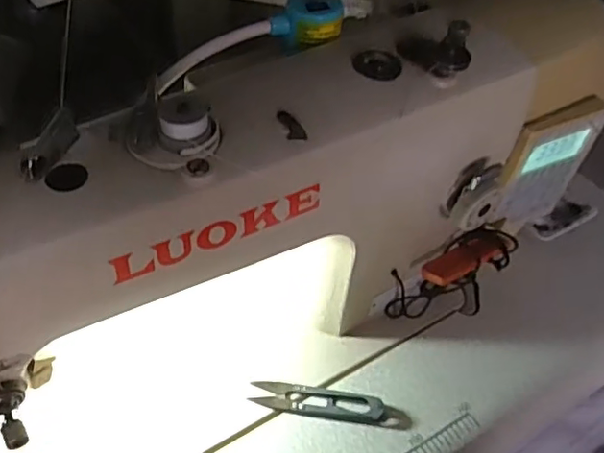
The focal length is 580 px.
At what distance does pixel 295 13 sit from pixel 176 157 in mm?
163

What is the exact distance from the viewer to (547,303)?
0.529 metres

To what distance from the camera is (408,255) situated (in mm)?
465

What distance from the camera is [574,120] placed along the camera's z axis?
0.447 meters

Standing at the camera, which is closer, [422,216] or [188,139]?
[188,139]

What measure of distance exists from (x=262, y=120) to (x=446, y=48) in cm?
12.1

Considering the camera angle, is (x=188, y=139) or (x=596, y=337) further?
(x=596, y=337)

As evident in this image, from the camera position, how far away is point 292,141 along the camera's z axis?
1.039 ft

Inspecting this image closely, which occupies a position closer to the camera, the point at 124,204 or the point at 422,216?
the point at 124,204

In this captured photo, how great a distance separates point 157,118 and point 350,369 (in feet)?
0.900

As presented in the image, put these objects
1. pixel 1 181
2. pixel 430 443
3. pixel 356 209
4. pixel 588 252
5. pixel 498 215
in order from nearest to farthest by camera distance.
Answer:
pixel 1 181
pixel 356 209
pixel 430 443
pixel 498 215
pixel 588 252

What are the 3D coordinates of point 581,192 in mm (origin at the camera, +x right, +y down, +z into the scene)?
(288, -34, 647)

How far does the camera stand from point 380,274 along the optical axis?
455 mm

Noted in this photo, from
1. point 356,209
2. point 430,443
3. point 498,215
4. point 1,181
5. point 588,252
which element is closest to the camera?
point 1,181

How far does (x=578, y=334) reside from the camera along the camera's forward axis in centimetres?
52.2

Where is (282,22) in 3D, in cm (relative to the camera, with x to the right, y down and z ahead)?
(-1.4, -13.9, 40.3)

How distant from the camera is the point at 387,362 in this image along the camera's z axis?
48.2 centimetres

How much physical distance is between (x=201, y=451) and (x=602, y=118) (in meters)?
0.382

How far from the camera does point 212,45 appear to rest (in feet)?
1.326

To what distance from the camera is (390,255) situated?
0.447 m

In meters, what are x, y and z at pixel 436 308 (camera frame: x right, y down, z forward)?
(0.115, 0.072, 0.517)

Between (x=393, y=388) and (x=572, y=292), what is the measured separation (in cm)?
19.4

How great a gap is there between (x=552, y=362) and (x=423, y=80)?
0.277 m
